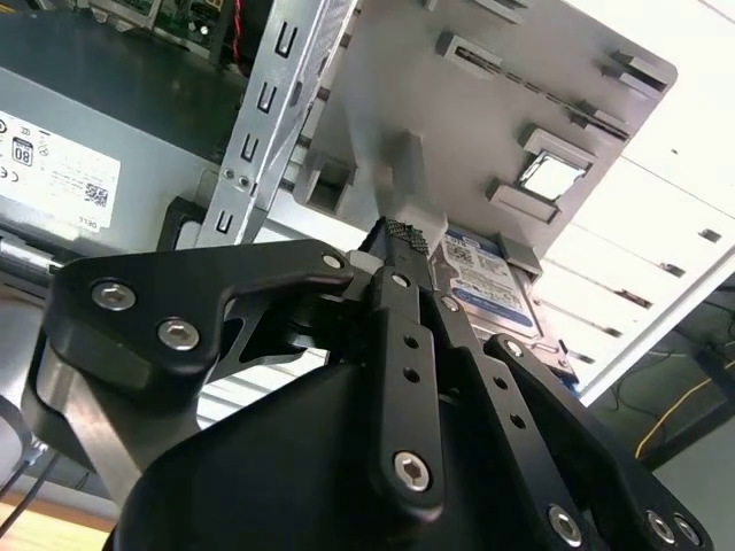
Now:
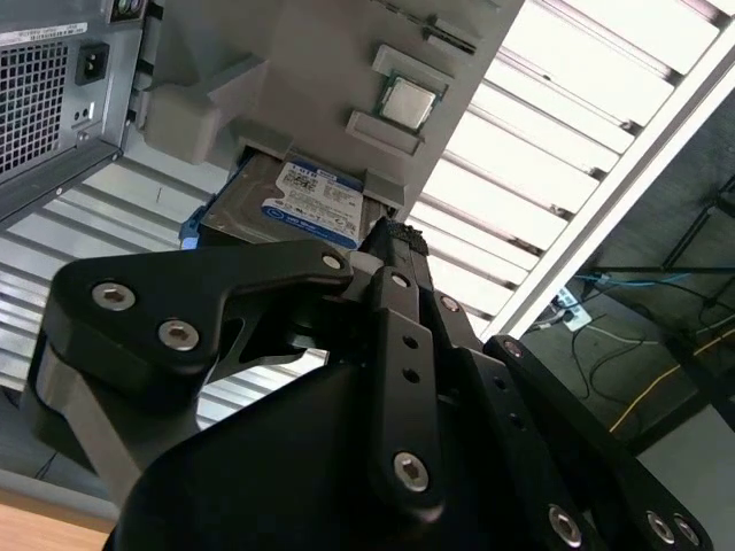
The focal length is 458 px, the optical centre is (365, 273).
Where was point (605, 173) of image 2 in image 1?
[719, 236]
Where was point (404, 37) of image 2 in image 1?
[554, 120]
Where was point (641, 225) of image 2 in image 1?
hidden
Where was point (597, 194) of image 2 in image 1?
[710, 252]
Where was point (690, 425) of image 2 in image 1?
[716, 435]
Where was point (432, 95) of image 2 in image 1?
[575, 172]
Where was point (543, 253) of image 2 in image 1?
[650, 304]
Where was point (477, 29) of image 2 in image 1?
[621, 113]
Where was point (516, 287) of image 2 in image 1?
[619, 334]
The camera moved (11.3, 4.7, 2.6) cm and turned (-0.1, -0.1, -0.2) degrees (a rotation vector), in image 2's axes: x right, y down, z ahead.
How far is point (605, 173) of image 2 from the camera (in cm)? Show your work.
Match in image 1: (719, 236)
Lens distortion: small
Without the rotation = (719, 236) rotated by (0.1, 0.1, 0.2) degrees = (720, 236)
Shift in x = 720 - 605 = 115 px
Pixels from centre = 720 - 365 = 355 px
Depth = (focal length * move right - pixels from centre * move ahead) / shift = (458 * 11.3 - 355 * 2.6) / 115 = (5175.4 - 923) / 115 = 4252.4 / 115 = 37.0 cm
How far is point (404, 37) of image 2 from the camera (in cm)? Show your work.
Match in image 1: (554, 120)
Lens distortion: small
Without the rotation = (554, 120) rotated by (0.1, 0.1, 0.2) degrees = (556, 120)
Shift in x = 556 - 404 = 152 px
Pixels from centre = 556 - 365 = 191 px
Depth = (focal length * move right - pixels from centre * move ahead) / shift = (458 * 11.3 - 191 * 2.6) / 152 = (5175.4 - 496.6) / 152 = 4678.8 / 152 = 30.8 cm
